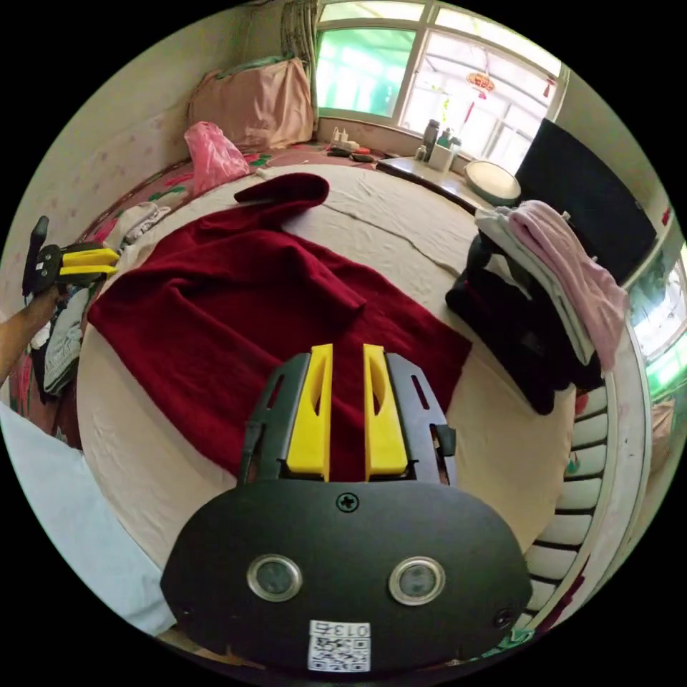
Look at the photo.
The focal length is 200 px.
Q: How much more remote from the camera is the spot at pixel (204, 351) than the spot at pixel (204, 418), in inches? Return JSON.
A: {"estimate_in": 1.4}
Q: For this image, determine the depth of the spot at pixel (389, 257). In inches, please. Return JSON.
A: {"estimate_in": 16.1}
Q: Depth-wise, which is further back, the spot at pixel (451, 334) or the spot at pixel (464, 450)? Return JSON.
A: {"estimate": "spot at pixel (451, 334)"}
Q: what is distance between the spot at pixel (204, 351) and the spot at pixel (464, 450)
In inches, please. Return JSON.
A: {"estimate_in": 16.3}
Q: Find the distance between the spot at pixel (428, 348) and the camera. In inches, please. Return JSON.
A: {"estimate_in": 12.4}
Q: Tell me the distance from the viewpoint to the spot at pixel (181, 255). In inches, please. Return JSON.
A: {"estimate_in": 11.5}
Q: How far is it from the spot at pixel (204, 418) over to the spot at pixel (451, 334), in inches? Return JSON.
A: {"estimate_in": 16.0}
